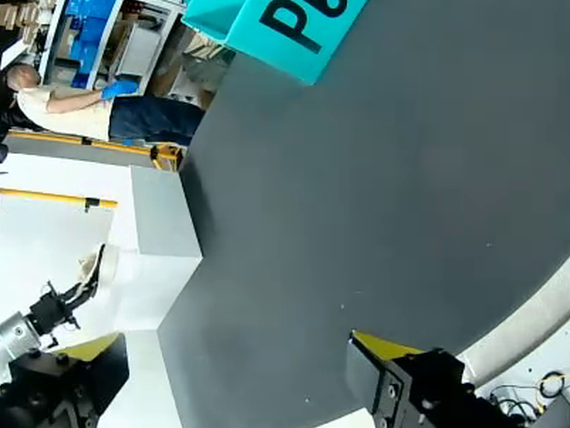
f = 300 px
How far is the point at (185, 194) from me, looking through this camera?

28.5 inches

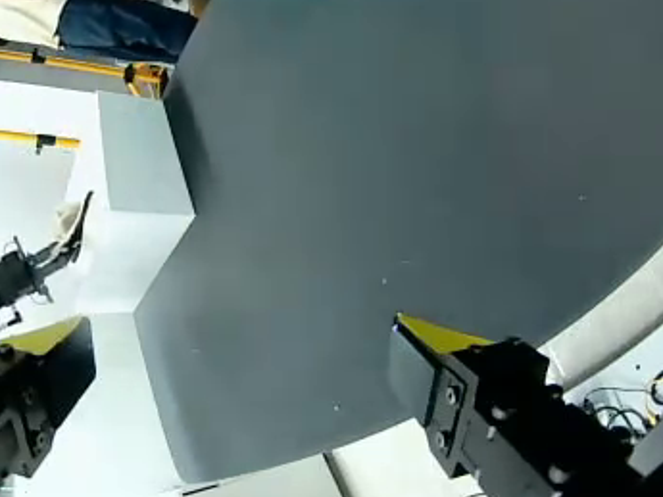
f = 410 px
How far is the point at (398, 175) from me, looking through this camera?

13.7 inches

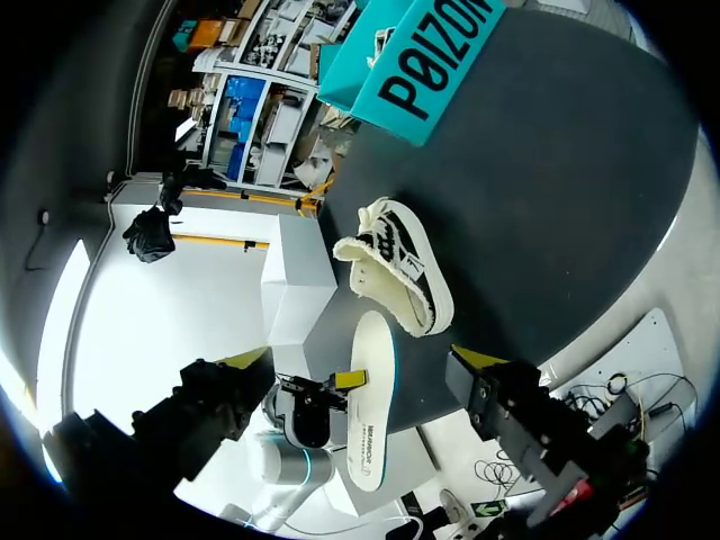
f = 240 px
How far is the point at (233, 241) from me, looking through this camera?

59.6 inches

